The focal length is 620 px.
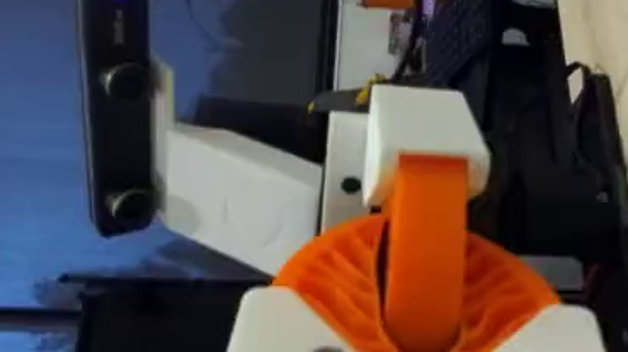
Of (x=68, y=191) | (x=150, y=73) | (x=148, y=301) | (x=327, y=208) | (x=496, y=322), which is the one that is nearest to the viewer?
(x=496, y=322)

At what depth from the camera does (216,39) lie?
2312 mm

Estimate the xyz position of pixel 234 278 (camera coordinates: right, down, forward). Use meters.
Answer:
(-0.263, 0.344, 2.140)

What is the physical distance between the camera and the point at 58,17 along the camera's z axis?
2364mm

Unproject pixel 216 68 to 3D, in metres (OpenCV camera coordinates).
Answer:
(-0.336, -0.379, 2.288)

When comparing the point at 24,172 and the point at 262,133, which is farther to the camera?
the point at 24,172

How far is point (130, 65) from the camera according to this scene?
0.982 ft

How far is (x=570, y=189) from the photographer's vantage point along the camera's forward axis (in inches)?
14.98

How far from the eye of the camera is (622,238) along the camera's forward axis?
0.361 m

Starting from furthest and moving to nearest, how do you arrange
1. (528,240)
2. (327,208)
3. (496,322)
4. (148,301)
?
(148,301) > (528,240) > (327,208) > (496,322)

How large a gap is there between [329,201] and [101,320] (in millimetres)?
1853

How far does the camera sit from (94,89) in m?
0.300

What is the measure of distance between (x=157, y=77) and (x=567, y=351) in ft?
0.755

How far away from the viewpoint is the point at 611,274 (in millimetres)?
368

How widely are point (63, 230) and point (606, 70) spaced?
206.9 centimetres

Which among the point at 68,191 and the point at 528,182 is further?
the point at 68,191

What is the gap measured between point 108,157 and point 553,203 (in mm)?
256

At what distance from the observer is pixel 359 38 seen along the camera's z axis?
2275mm

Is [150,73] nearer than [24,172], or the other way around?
[150,73]

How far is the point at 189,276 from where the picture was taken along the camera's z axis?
2.154 metres

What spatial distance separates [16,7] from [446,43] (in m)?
1.908

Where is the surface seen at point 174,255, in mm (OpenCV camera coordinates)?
(-463, 272, 2182)

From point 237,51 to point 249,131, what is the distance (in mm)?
2027
